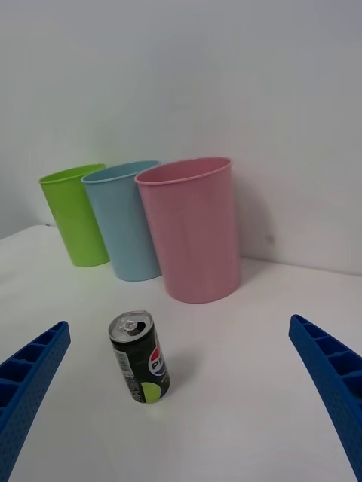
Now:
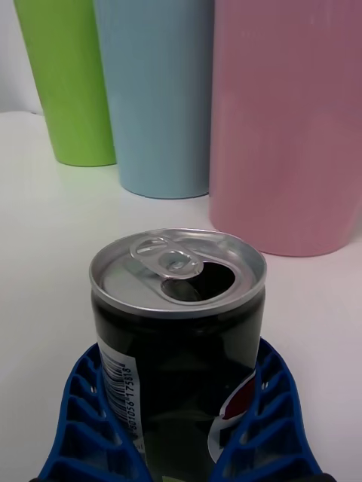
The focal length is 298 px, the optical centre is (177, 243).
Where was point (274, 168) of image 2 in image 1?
[180, 264]
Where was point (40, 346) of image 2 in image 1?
[86, 364]
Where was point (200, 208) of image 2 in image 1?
[160, 283]
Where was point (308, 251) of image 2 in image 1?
[211, 298]
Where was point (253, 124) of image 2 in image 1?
[166, 247]
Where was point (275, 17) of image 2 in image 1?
[160, 212]
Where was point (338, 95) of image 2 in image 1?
[194, 234]
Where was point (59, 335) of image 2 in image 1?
[94, 359]
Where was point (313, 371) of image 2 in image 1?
[200, 352]
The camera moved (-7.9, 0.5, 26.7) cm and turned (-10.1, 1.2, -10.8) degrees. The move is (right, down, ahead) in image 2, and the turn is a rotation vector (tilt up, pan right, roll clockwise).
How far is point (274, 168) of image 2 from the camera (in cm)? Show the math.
Match in image 1: (180, 264)
Lens distortion: small
Corrected for the turn = (180, 264) rotated by (10.1, -1.2, 10.8) degrees = (175, 211)
Disparity in x = 175 − 274 = -99 px
Pixels from centre = 175 − 177 = -2 px
Depth = (focal length × move right − pixels from centre × move ahead) ÷ disparity = (298 × (-7.9) − (-2) × 26.7) ÷ (-99) = (-2354.2 − (-53.4)) ÷ (-99) = -2300.8 ÷ (-99) = 23.2 cm
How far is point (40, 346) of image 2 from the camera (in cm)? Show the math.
Match in image 1: (86, 364)
Lens distortion: small
Corrected for the turn = (86, 364) rotated by (10.1, -1.2, 10.8) degrees = (68, 289)
Disparity in y = 289 − 346 = -57 px
Pixels from centre = 289 − 243 = 46 px
Depth = (focal length × move down − pixels from centre × move ahead) ÷ disparity = (298 × 0.5 − 46 × 26.7) ÷ (-57) = (149 − 1228.2) ÷ (-57) = -1079.2 ÷ (-57) = 18.9 cm
